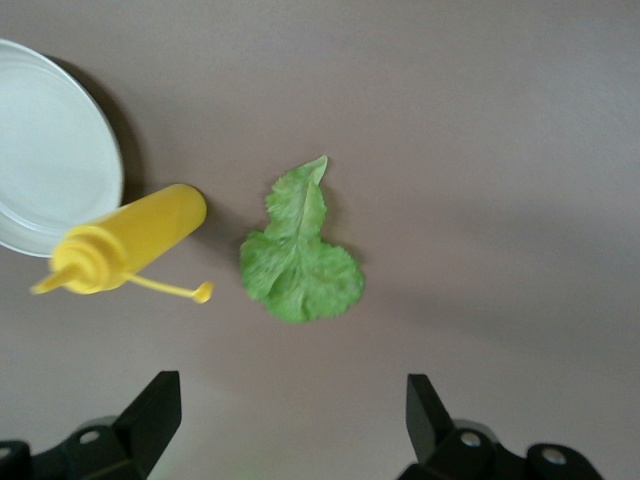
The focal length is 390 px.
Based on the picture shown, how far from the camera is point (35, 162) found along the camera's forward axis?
37.6cm

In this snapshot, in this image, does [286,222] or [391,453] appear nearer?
[286,222]

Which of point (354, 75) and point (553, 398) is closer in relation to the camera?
point (354, 75)

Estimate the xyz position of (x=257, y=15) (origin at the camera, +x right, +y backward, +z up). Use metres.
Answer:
(-0.053, -0.312, 0.184)

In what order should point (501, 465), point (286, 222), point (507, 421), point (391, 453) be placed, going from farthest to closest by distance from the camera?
point (391, 453) → point (507, 421) → point (286, 222) → point (501, 465)

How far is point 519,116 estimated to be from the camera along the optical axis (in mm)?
316

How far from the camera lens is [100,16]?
0.326m

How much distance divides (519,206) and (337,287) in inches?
7.17

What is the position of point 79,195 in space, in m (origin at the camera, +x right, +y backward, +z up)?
(-0.242, -0.383, 0.046)

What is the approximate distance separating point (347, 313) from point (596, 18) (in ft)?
1.055

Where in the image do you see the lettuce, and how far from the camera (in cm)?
(301,251), 36.6 cm

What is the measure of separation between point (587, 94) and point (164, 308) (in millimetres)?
448

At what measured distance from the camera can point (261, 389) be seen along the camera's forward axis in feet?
1.487

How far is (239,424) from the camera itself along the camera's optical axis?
47.8 centimetres

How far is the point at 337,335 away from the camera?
41.4 cm

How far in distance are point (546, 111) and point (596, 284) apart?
17.1cm

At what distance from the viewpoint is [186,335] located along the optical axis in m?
0.438

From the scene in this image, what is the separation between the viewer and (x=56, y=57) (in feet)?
1.124
